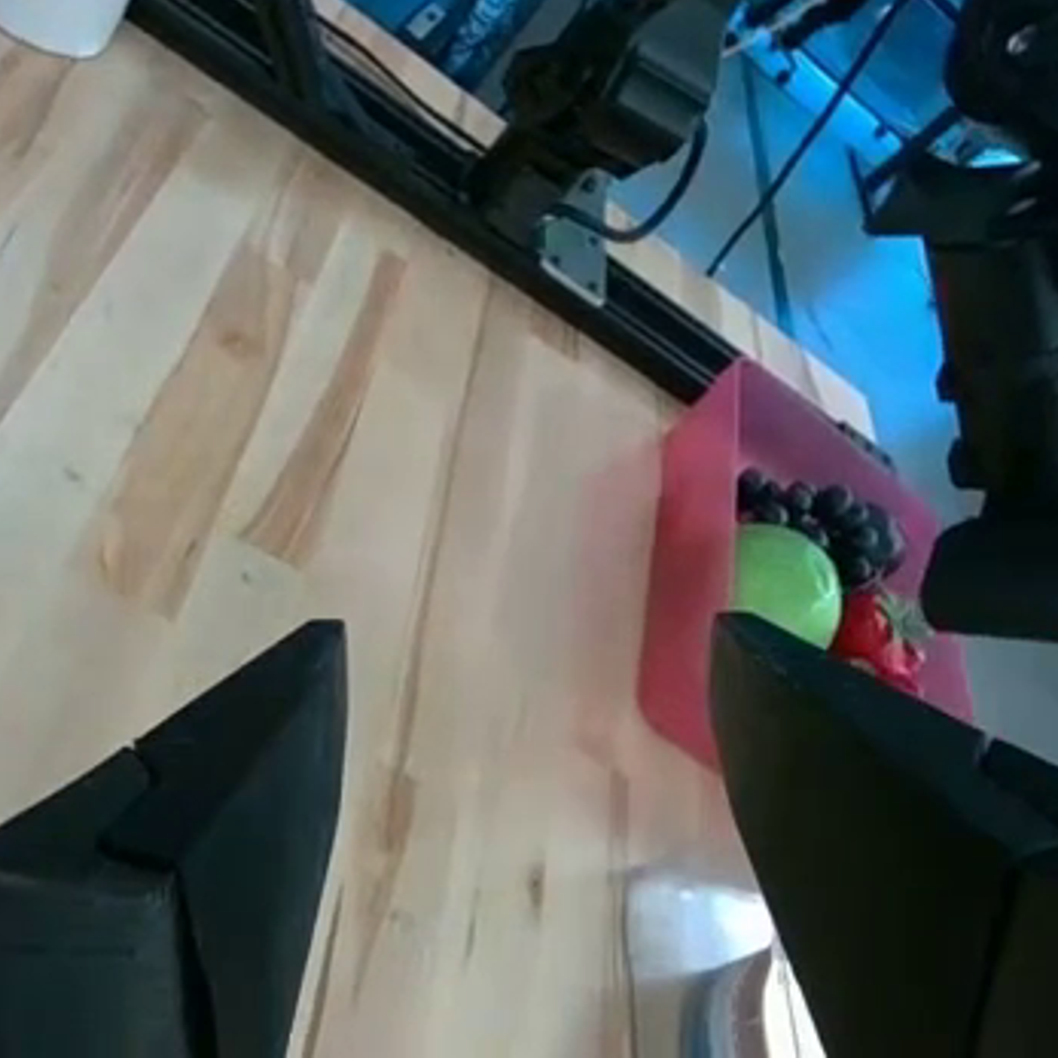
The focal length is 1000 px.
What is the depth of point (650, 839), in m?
0.44
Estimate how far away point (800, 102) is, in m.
4.60
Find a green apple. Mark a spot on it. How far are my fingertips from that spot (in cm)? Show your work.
Where the fingertips would meet: pixel (550, 671), depth ≈ 10.9 cm
Green apple: pixel (788, 589), depth ≈ 48.0 cm
Forward = object depth - fingertip depth = 48.0 - 10.9 = 37.1 cm
Right of the fingertips ≈ 15.1 cm
Down from the fingertips ≈ 2.4 cm
Total distance = √(forward² + right² + down²) = √(37.1² + 15.1² + 2.4²) = 40.1 cm
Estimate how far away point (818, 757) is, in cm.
8.1
